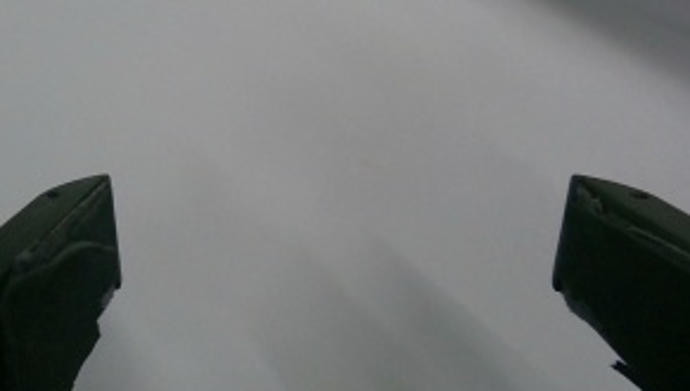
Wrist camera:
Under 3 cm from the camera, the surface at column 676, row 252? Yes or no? no
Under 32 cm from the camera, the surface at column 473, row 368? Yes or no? yes
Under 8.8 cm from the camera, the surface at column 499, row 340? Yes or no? no
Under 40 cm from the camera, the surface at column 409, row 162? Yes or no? yes
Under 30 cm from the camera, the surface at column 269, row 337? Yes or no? yes
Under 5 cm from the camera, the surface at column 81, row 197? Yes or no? no
